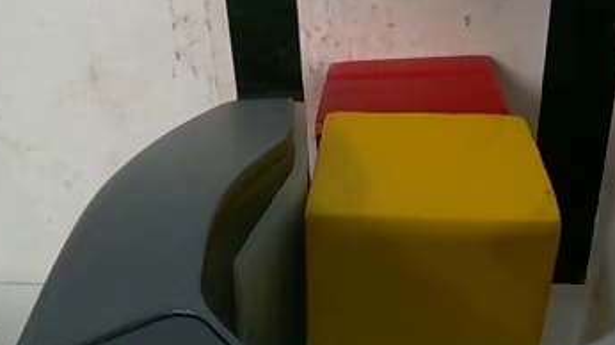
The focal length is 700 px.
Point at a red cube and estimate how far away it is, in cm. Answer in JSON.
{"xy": [415, 86], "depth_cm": 15.8}
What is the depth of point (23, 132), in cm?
20.1
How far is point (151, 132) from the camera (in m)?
0.195
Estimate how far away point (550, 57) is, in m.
0.170
